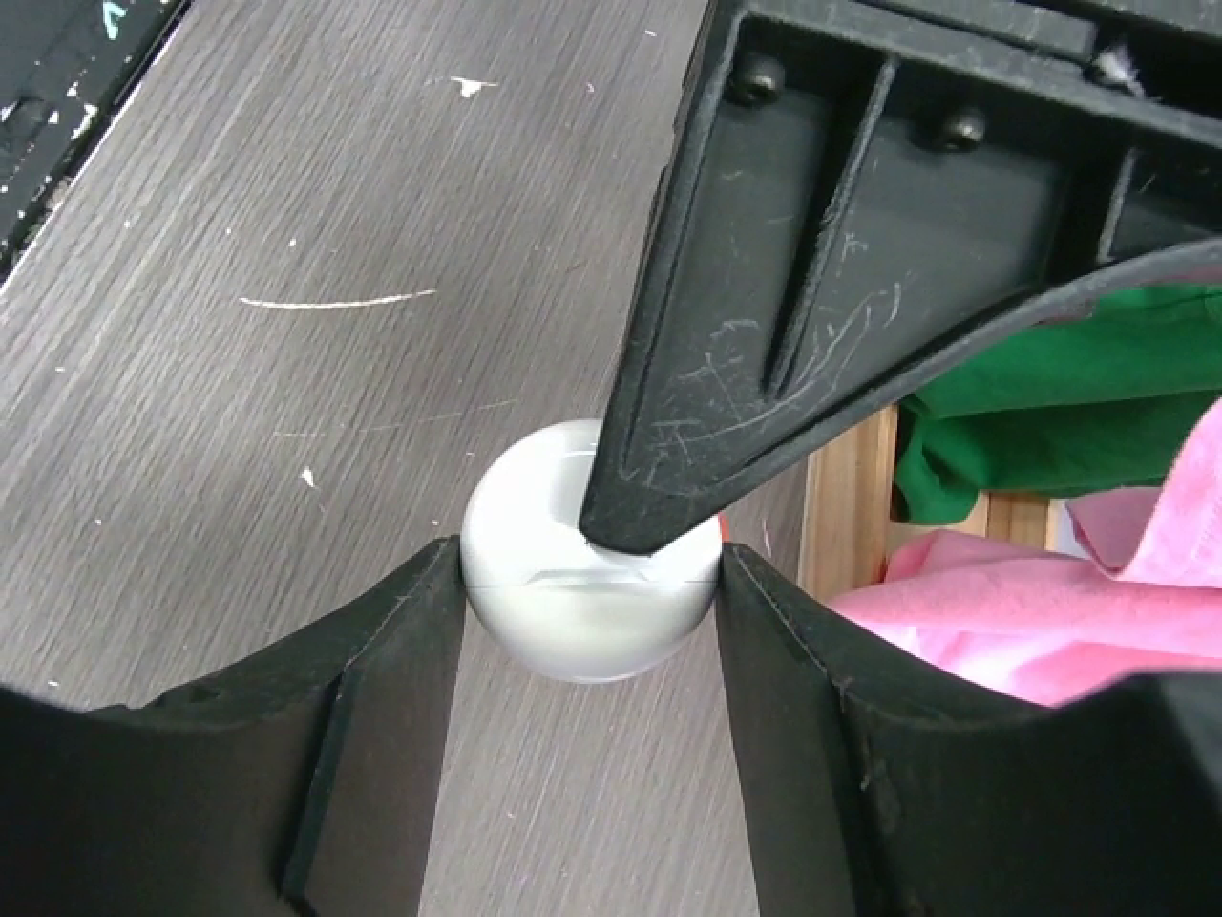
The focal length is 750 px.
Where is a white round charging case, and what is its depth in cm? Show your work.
Pixel: (573, 614)
Opposite edges: (483, 478), (681, 643)
Apparent span = sqrt((681 - 483)^2 + (643 - 478)^2) = 258 px
Real span ≈ 4.7 cm
Depth = focal length * real span / apparent span = 750 * 4.7 / 258 = 13.7 cm
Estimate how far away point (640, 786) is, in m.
0.40
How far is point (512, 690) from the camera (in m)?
0.35
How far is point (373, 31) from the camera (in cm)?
31.2
